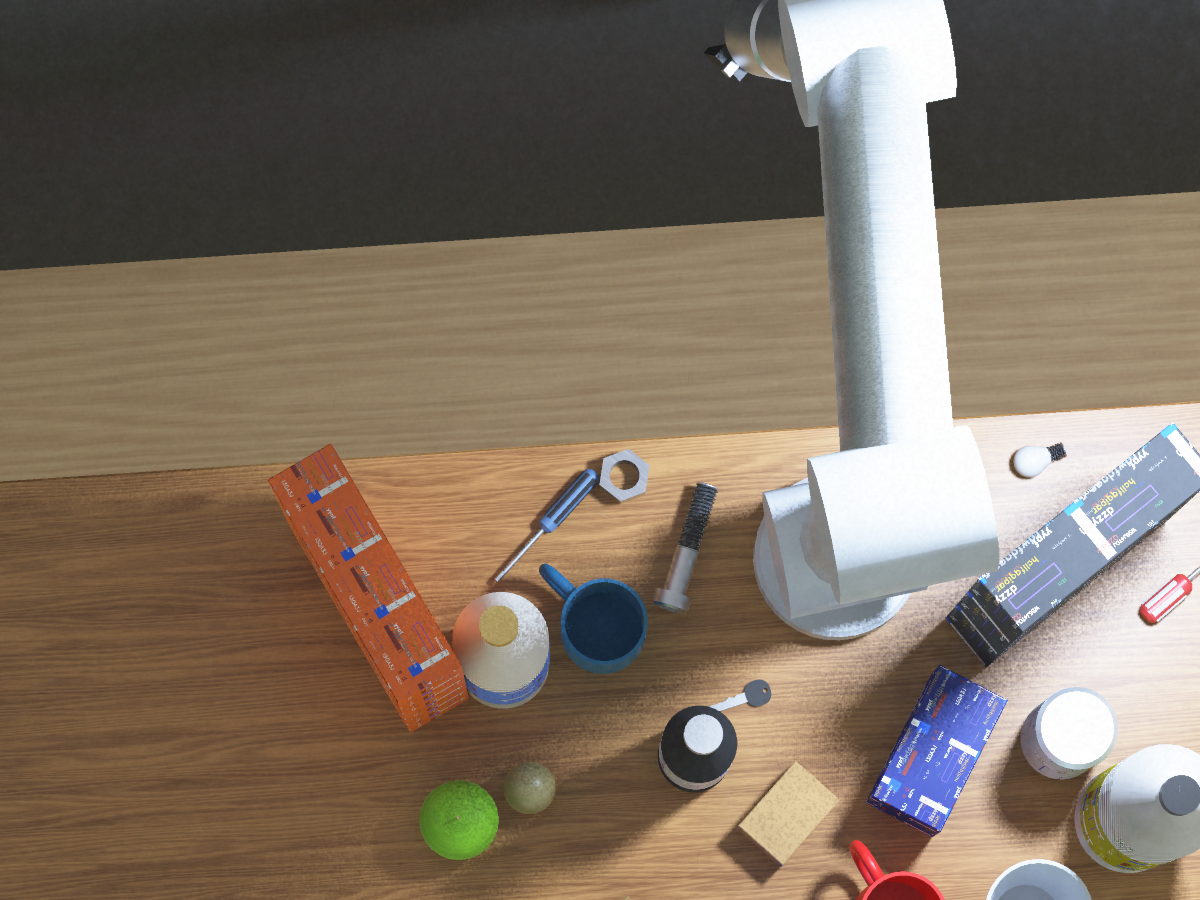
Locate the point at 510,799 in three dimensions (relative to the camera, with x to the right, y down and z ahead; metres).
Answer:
(-0.073, 0.285, 3.556)

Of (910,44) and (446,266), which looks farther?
(446,266)

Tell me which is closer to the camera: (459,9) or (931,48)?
(931,48)

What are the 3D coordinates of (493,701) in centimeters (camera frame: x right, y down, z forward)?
(-8.6, 20.4, 353.9)

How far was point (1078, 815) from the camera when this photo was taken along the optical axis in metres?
3.563

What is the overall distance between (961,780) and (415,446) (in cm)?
118.6

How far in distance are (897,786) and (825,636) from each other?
147mm

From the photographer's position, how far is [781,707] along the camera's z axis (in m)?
3.601

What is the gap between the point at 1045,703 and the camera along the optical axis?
3484mm

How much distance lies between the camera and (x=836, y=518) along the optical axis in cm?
297.4

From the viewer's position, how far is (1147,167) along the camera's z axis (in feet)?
14.643

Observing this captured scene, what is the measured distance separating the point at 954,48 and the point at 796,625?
601mm

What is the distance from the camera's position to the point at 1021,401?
15.010 feet

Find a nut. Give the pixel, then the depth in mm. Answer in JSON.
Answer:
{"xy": [629, 460], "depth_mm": 3608}

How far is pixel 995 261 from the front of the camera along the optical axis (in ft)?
15.079

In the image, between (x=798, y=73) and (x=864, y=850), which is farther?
(x=864, y=850)

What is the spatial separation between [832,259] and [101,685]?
81.1 cm

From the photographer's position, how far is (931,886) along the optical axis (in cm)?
346.7

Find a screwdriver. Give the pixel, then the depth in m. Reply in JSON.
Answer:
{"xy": [558, 512], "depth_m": 3.607}
